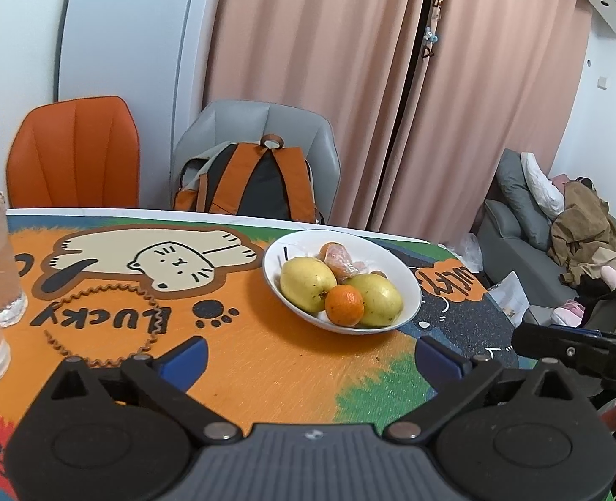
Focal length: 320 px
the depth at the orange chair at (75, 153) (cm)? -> 77.6 centimetres
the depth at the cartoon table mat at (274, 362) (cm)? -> 29.8 centimetres
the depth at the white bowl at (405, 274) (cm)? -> 42.1 centimetres
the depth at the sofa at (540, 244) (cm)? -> 161.5 centimetres
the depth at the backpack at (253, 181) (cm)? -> 75.1 centimetres
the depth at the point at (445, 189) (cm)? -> 178.3 centimetres
